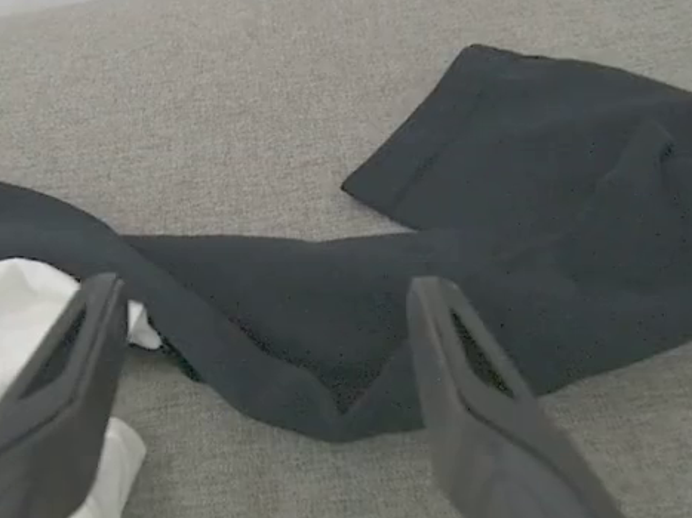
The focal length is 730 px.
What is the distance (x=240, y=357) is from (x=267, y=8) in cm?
23.4

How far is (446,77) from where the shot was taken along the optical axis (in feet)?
0.97

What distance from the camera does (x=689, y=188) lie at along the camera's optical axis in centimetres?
21.5

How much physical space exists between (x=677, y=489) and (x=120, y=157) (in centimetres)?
21.8

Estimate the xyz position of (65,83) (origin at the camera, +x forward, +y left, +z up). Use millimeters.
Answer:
(333, 133, 83)

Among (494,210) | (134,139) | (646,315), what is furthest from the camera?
(134,139)

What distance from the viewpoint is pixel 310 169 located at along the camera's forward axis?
271 millimetres

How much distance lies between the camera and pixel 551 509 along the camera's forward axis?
7.6cm

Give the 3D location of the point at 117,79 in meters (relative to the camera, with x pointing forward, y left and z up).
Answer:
(0.330, 0.107, 0.084)

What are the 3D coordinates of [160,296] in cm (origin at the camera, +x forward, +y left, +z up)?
(19.9, 5.1, -1.1)

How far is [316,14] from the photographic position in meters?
0.36

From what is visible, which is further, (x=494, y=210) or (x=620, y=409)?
(x=494, y=210)

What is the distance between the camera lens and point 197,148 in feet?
0.94

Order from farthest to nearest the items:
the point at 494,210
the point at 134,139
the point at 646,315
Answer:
the point at 134,139 → the point at 494,210 → the point at 646,315

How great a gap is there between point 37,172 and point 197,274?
0.12m

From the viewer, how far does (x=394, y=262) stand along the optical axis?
20.7cm

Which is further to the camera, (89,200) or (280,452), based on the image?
(89,200)

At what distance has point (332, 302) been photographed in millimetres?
203

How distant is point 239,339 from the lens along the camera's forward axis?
198 mm

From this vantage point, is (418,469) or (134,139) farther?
(134,139)

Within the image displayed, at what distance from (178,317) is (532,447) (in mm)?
132

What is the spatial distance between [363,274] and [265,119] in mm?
114
